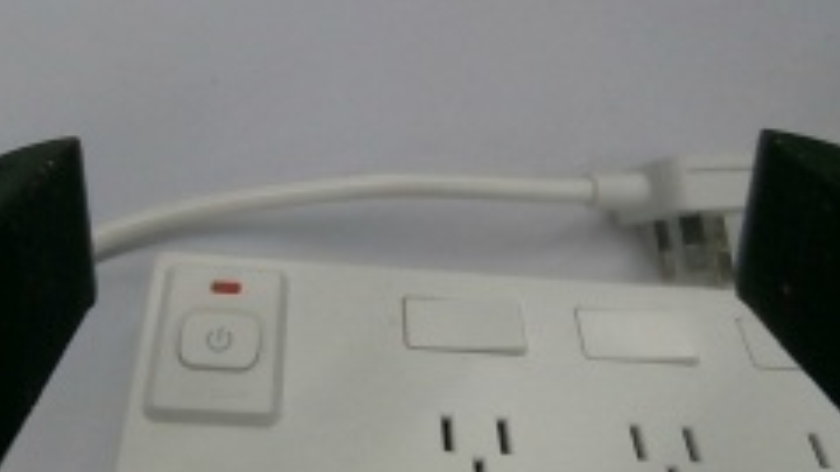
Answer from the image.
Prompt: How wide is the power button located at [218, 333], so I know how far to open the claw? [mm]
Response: The power button located at [218, 333]: about 17 mm.

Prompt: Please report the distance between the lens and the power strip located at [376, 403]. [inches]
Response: Close to 6.6 in.

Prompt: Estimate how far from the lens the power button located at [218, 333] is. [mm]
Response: Roughly 173 mm from the viewpoint.

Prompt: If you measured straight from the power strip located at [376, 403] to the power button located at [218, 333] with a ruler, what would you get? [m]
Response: About 0.039 m.

